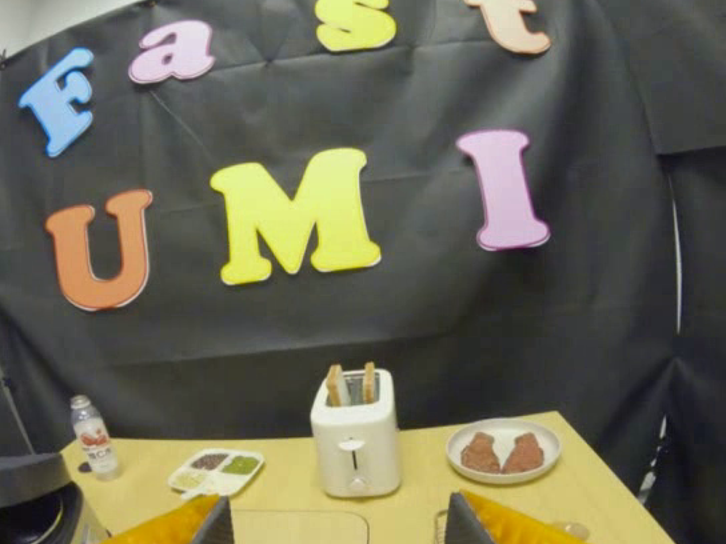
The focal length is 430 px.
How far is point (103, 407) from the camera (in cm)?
95.5
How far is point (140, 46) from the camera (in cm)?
78.0
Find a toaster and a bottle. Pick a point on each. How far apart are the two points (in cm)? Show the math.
Toaster: pixel (358, 424), depth ≈ 59.2 cm
Bottle: pixel (84, 415), depth ≈ 69.0 cm
Offset across the image ≈ 49.8 cm
Depth offset = 69.0 − 59.2 = 9.8 cm
Total distance = √(offset across the image² + depth offset²) = √(49.8² + 9.8²) = 50.8 cm
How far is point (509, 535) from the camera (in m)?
0.104
